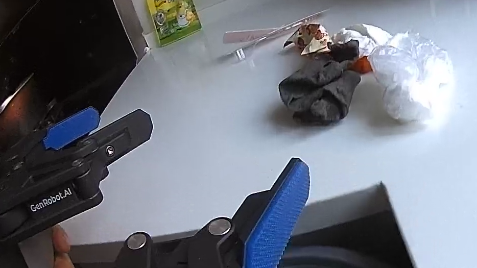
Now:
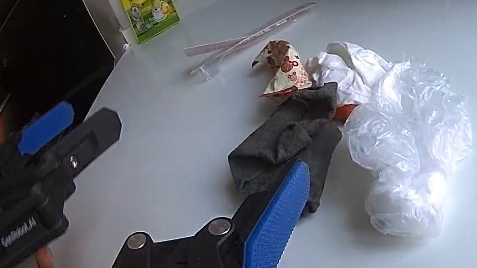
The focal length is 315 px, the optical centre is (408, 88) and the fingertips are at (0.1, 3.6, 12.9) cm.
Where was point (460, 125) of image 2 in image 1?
[445, 58]
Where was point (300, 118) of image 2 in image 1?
[333, 61]
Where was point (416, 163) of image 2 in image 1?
[417, 73]
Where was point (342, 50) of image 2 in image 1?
[359, 27]
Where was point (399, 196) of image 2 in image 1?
[406, 93]
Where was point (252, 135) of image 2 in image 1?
[298, 71]
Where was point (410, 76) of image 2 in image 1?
[408, 41]
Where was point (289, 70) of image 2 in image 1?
[321, 38]
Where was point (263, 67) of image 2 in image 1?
[292, 48]
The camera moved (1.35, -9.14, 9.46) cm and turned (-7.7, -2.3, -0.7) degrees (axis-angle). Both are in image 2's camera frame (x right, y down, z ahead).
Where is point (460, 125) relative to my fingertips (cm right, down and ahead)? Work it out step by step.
Same point in image 1: (445, 58)
Lens distortion: small
Without the rotation = (445, 58) rotated by (7.7, 2.3, 0.7) degrees = (460, 15)
Shift in y = 15 - 125 = -110 px
Pixels from centre = 15 - 88 = -73 px
Depth = (focal length · move down - pixels from centre · move ahead) / shift = (315 · (-9.14) - (-73) · 9.46) / (-110) = (-2879.1 - (-690.58)) / (-110) = -2188.52 / (-110) = 19.9 cm
Right of the camera = (x - centre x) · depth / focal length = (460 - 408) · 19.9 / 315 = 3.3 cm
Down from the camera = (y - centre y) · depth / focal length = (125 - 88) · 19.9 / 315 = 2.3 cm
Offset = (right, down, depth) - fingertips = (3.3, 2.3, 19.9) - (0.1, 3.6, 12.9) = (3.2, -1.3, 7.0) cm
Is that point where the fingertips would close? no
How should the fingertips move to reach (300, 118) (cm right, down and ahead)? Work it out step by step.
Same point in image 1: (333, 61)
Lens distortion: small
Without the rotation = (333, 61) rotated by (7.7, 2.3, 0.7) degrees = (345, 17)
Shift in y = 17 - 118 = -101 px
Pixels from centre = 17 - 88 = -71 px
Depth = (focal length · move down - pixels from centre · move ahead) / shift = (315 · (-9.14) - (-71) · 9.46) / (-101) = (-2879.1 - (-671.66)) / (-101) = -2207.44 / (-101) = 21.9 cm
Right of the camera ≈ -7.8 cm
Down from the camera ≈ 2.1 cm
Offset = (right, down, depth) - fingertips = (-7.8, 2.1, 21.9) - (0.1, 3.6, 12.9) = (-7.9, -1.5, 9.0) cm
Is that point where the fingertips would close? no
